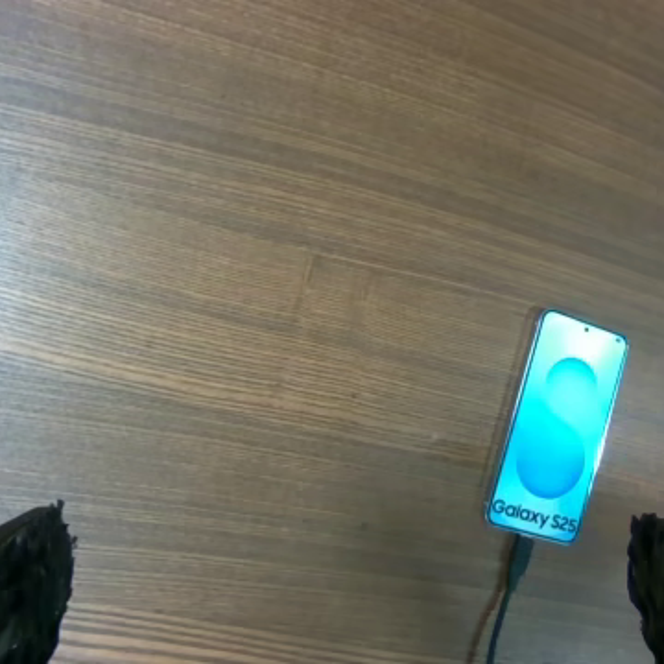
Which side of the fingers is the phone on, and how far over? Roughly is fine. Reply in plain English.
Looks like 13 cm to the right.
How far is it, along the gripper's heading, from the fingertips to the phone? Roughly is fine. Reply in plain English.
Close to 25 cm.
